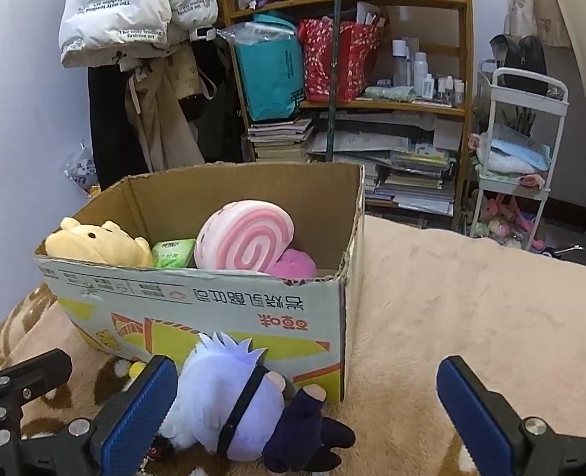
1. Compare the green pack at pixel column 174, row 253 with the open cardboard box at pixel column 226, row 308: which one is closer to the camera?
The open cardboard box.
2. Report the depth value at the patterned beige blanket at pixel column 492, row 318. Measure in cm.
23.2 centimetres.
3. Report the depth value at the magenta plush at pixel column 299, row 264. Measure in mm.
251 millimetres.
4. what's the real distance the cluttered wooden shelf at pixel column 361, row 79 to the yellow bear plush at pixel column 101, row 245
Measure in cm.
84.0 centimetres.
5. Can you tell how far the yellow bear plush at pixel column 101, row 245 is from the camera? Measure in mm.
215 millimetres.
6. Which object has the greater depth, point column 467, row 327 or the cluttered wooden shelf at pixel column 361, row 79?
The cluttered wooden shelf at pixel column 361, row 79.
